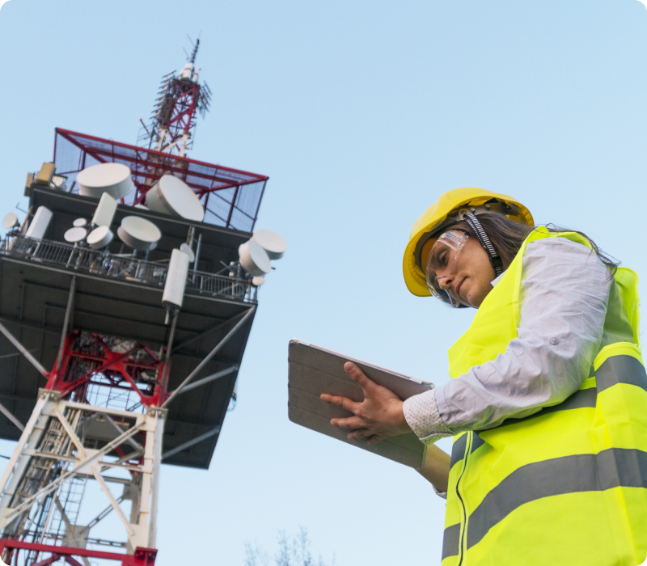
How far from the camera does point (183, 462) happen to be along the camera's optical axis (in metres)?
24.5

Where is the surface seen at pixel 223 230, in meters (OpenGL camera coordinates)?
(-3.11, 1.65, -22.16)

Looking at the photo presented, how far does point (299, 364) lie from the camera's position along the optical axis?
11.2ft

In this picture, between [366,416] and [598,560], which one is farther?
[366,416]

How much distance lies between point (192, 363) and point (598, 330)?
63.3ft

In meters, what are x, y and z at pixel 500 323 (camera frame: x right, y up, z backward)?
(0.70, -0.16, -2.81)

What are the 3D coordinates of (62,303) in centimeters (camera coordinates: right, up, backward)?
(-711, -56, -1936)

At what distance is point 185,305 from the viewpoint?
1948 cm

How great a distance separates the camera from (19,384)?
22.1 m

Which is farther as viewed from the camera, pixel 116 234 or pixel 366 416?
pixel 116 234

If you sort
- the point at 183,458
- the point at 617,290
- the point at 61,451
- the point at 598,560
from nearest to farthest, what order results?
the point at 598,560
the point at 617,290
the point at 61,451
the point at 183,458

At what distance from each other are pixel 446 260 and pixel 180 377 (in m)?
18.7

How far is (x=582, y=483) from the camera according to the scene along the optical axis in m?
2.27

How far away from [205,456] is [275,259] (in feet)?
24.9

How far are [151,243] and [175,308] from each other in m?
2.33

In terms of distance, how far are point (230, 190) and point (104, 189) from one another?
4622 mm

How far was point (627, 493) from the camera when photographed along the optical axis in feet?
7.13

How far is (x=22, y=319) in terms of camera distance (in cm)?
1981

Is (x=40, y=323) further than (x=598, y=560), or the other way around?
(x=40, y=323)

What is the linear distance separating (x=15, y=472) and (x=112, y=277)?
546 cm

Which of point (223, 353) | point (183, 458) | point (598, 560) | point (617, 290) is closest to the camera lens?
point (598, 560)

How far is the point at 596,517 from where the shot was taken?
2180 millimetres

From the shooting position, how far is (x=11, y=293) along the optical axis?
62.8ft
